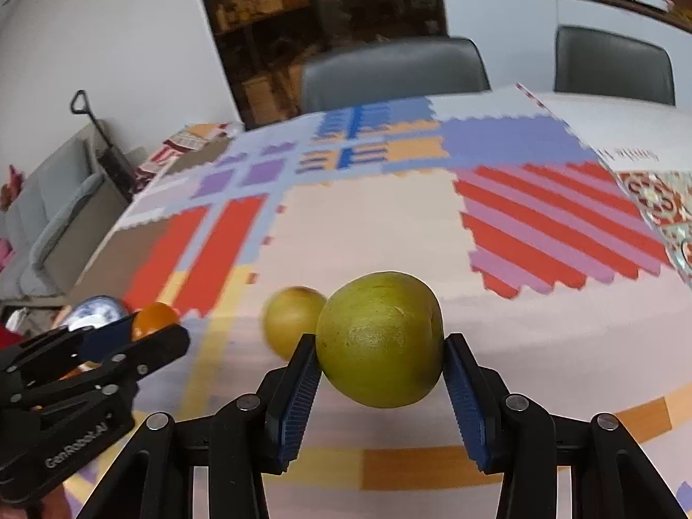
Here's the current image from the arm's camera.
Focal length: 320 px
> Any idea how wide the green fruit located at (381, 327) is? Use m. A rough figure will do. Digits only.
0.04
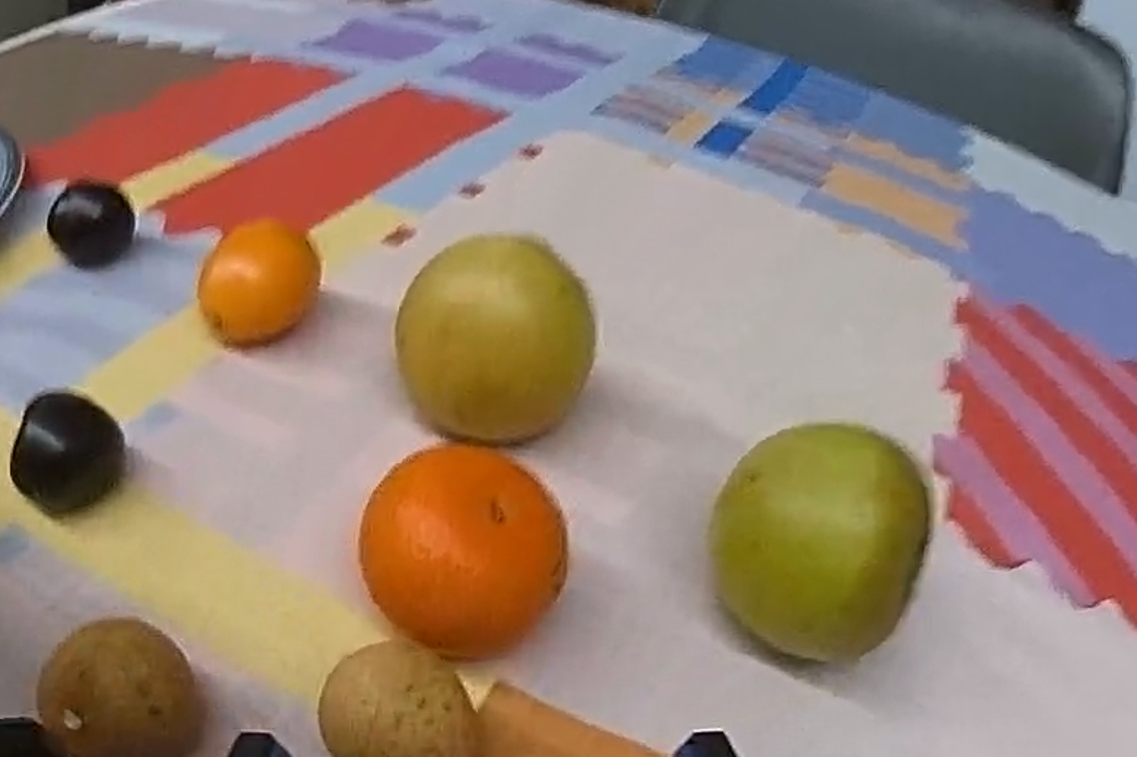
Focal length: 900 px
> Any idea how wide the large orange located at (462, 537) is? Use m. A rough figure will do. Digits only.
0.04
